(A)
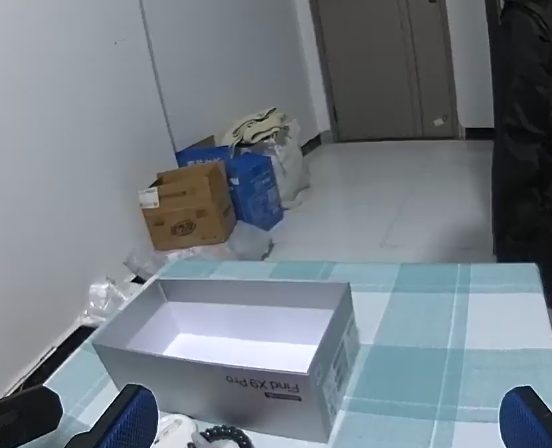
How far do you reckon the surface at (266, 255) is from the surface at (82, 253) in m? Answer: 0.62
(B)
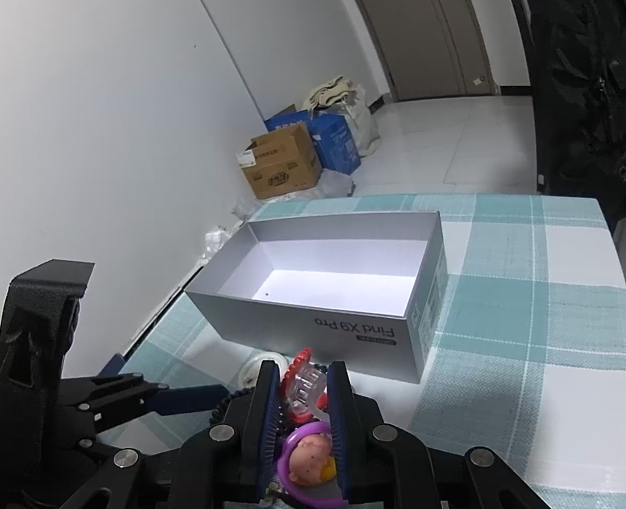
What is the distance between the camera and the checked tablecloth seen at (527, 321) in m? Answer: 0.18
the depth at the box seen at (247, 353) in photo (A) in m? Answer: 0.33
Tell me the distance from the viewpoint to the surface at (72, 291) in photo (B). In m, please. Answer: 0.09
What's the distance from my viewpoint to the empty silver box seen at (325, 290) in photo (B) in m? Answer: 0.27
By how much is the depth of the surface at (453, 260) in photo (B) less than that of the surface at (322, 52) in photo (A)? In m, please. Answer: 2.24
